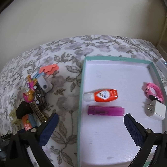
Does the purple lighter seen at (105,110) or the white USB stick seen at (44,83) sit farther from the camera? The white USB stick
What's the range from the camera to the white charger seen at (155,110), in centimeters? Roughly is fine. 11 cm
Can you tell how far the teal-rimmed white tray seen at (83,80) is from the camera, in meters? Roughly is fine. 0.18 m
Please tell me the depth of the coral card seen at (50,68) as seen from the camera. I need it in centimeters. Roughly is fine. 24 cm
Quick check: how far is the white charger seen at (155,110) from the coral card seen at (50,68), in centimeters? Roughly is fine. 31 cm
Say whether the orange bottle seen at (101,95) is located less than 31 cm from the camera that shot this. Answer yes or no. Yes
